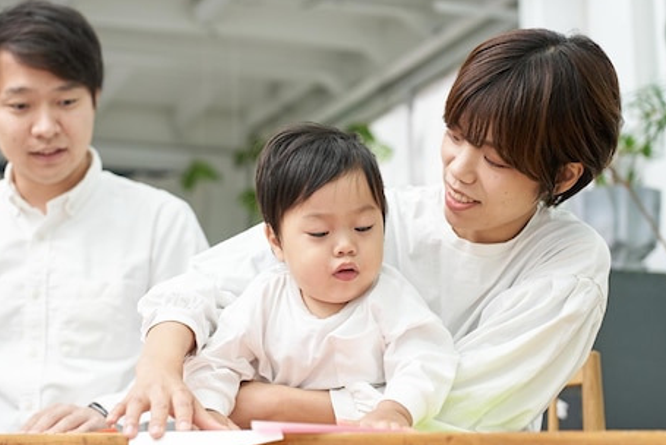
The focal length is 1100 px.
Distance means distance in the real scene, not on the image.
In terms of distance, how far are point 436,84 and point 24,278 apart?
4.23m

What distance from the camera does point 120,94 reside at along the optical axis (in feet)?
24.5

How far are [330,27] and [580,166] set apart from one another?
4.83 metres

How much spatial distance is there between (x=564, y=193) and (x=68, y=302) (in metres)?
0.96

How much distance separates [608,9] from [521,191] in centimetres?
311

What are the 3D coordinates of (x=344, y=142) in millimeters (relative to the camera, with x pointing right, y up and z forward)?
(15, 100, 1387)

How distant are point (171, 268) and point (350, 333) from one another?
75cm

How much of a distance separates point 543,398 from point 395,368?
19cm

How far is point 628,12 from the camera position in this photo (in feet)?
13.6

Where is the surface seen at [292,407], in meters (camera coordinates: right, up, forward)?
(-0.05, -0.21, 1.29)

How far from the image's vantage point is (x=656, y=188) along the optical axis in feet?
12.7

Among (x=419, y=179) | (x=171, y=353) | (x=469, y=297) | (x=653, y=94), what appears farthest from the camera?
(x=419, y=179)

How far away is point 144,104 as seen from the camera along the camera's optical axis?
7.87m

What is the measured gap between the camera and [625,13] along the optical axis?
13.6ft

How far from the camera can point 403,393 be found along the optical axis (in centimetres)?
121

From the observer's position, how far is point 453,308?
148 centimetres

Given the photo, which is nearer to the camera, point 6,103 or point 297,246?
point 297,246

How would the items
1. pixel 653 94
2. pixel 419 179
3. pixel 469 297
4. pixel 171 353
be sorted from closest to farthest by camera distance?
pixel 171 353
pixel 469 297
pixel 653 94
pixel 419 179

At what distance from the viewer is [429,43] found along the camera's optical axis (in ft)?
18.7

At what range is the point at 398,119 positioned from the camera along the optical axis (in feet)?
21.0

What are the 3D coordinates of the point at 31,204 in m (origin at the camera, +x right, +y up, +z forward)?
(-0.57, 0.03, 2.06)

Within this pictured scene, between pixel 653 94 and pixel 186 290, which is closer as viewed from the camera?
pixel 186 290
